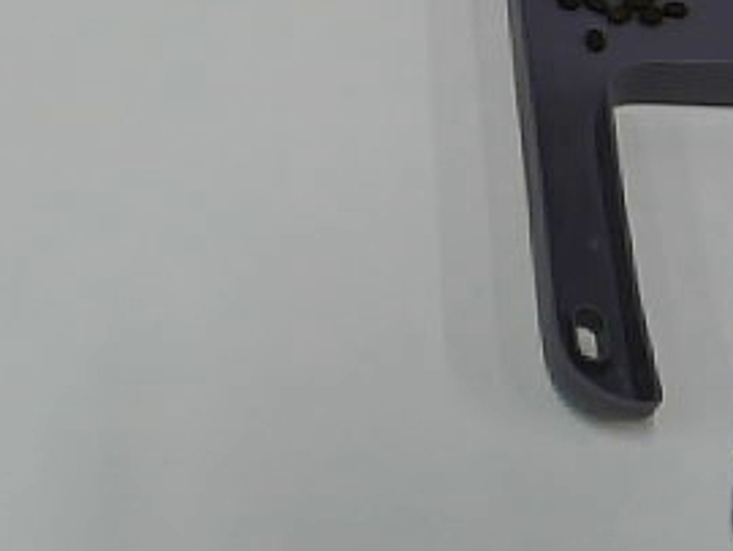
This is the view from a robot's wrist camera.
Estimate the distance from the camera to the dustpan handle at pixel (601,297). In cm, please. Return JSON.
Answer: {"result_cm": 43.6}
Estimate the distance from the camera to the surface at (576,215). In cm, please. Return JSON.
Answer: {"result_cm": 45.3}
Estimate the distance from the camera to the surface at (511,175). In cm, please. Return JSON.
Answer: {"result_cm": 46.6}
Estimate the distance from the camera to the surface at (69,430). In cm, please. Return JSON.
Answer: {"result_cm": 40.0}
Estimate the distance from the camera to the surface at (647,104). In cm, please. Return JSON.
Answer: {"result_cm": 48.8}
Estimate the distance from the camera to the surface at (112,14). In cm, please. Return JSON.
Answer: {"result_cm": 49.5}
